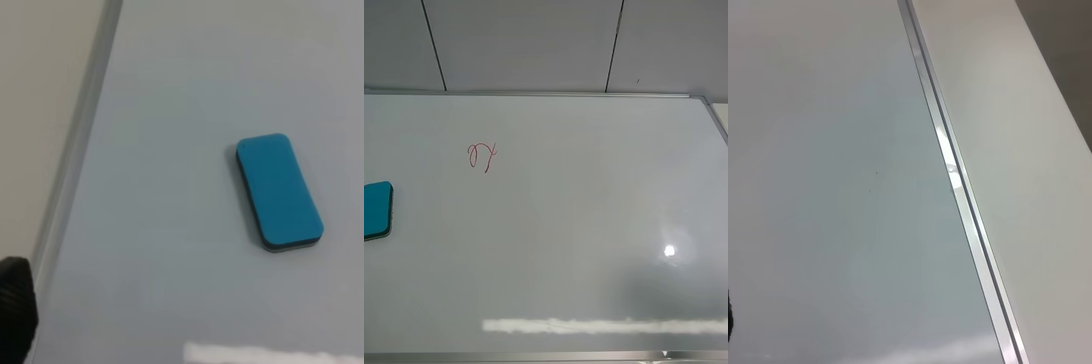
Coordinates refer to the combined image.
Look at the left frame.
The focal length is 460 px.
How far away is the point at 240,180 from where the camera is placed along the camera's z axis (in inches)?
16.56

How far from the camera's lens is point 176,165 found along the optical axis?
432 millimetres

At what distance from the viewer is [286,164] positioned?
1.339ft

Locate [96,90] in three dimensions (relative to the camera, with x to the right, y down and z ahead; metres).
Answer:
(-0.089, -0.096, 0.484)

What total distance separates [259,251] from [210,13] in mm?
289

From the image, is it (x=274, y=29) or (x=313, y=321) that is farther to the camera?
(x=274, y=29)

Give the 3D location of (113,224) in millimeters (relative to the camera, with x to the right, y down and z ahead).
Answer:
(-60, 38, 405)

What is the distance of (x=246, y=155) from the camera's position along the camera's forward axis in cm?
41.6

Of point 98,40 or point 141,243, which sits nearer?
point 141,243

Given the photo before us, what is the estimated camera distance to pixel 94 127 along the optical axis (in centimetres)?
45.9

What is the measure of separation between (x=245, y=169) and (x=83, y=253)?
15.7cm

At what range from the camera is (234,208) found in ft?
1.336

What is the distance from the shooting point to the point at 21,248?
1.320ft

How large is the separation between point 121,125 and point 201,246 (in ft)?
0.490

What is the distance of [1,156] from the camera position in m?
0.451

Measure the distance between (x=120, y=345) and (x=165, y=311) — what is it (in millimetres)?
42

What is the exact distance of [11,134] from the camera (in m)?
0.463

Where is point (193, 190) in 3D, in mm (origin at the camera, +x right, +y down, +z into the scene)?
(10, 8, 418)

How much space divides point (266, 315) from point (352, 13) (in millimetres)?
353

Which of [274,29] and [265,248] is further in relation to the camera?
[274,29]

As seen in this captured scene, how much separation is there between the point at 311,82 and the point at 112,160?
0.711ft
